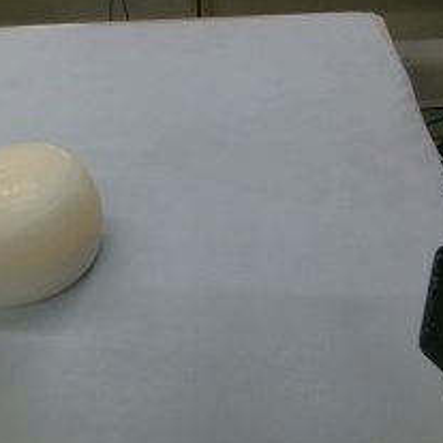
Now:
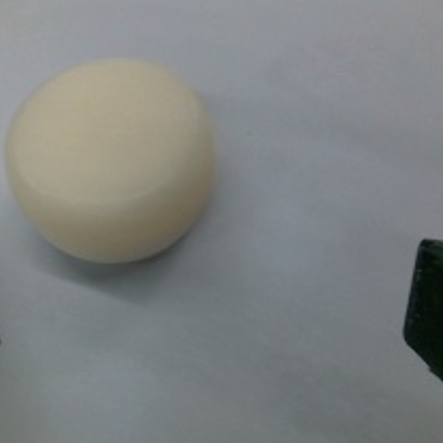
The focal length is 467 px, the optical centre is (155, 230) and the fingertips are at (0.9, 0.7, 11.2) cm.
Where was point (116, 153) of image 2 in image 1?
[11, 192]
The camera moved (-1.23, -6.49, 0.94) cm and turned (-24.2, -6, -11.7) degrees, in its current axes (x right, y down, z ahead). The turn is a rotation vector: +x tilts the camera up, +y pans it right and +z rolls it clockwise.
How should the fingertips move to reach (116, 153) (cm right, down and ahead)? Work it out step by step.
Same point in image 1: (11, 192)
Lens distortion: small
Corrected for the turn = (11, 192) rotated by (24.2, 6, 11.7) degrees = (80, -51)
Parallax in y = -51 - 153 = -204 px
Pixels from centre = -51 - 230 = -281 px
Depth = (focal length · move down - pixels from centre · move ahead) / parallax = (467 · (-6.49) - (-281) · 0.94) / (-204) = (-3030.83 - (-264.14)) / (-204) = -2766.69 / (-204) = 13.6 cm
Right of the camera = (x - centre x) · depth / focal length = (116 - 155) · 13.6 / 467 = -1.1 cm
Down from the camera = (y - centre y) · depth / focal length = (153 - 230) · 13.6 / 467 = -2.2 cm
From the fingertips = (right, down, depth) - fingertips = (-1.1, -2.2, 13.6) - (0.9, 0.7, 11.2) = (-2.0, -2.9, 2.4) cm
Would closing now pinch that exact spot? no
